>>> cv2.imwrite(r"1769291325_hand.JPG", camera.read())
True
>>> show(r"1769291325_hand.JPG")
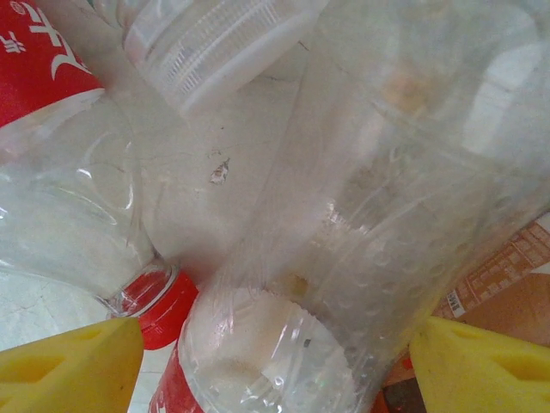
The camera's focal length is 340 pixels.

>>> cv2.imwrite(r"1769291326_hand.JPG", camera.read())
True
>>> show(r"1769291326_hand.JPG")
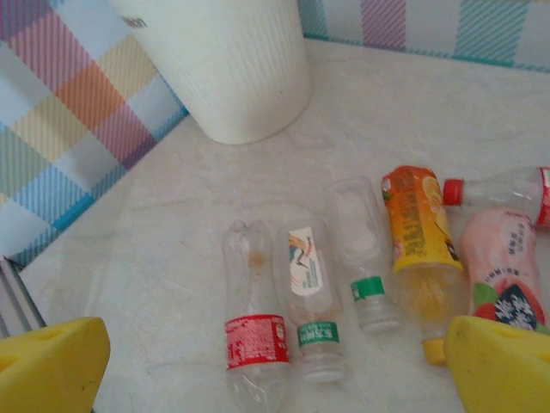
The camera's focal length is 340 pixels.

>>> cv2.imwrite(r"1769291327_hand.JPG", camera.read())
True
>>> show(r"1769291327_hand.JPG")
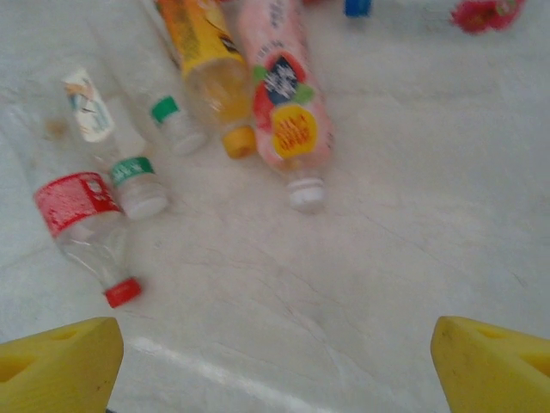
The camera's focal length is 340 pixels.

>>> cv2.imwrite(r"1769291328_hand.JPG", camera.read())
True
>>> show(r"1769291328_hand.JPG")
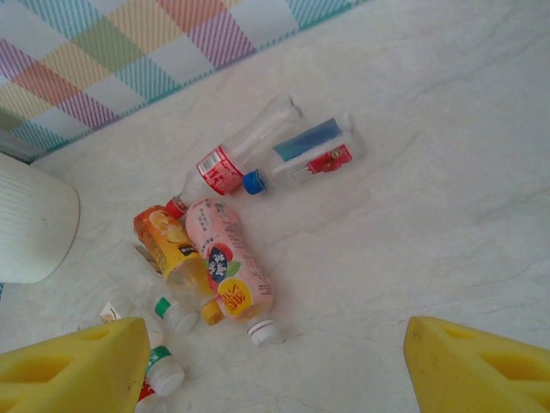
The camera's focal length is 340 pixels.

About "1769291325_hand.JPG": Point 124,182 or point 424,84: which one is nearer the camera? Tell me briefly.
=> Point 424,84 is closer to the camera.
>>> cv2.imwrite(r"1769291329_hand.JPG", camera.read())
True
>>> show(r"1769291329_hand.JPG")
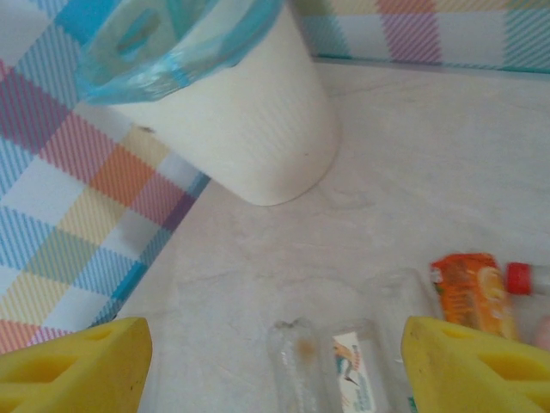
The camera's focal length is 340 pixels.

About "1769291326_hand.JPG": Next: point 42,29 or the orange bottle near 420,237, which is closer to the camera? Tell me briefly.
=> Pretty sure it's the orange bottle near 420,237.
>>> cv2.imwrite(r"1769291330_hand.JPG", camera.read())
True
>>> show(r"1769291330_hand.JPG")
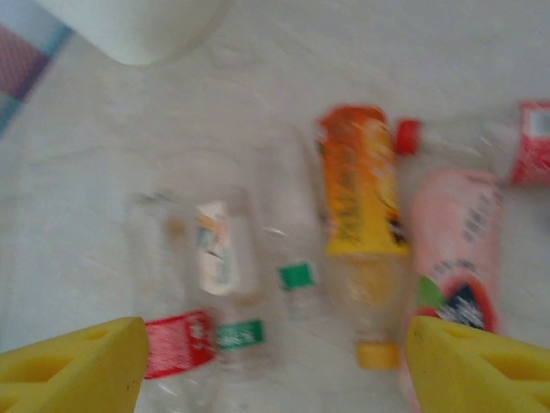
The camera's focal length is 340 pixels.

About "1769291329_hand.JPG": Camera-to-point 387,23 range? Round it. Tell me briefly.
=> 53cm, roughly.
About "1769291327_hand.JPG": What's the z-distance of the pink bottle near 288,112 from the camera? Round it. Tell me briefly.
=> It's roughly 27cm from the lens.
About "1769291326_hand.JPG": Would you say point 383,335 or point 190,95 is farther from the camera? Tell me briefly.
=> I'd go with point 190,95.
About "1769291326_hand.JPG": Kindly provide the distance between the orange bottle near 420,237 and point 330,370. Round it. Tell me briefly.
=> It's about 15cm.
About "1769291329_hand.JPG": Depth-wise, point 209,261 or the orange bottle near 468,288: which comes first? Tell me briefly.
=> Closer: the orange bottle near 468,288
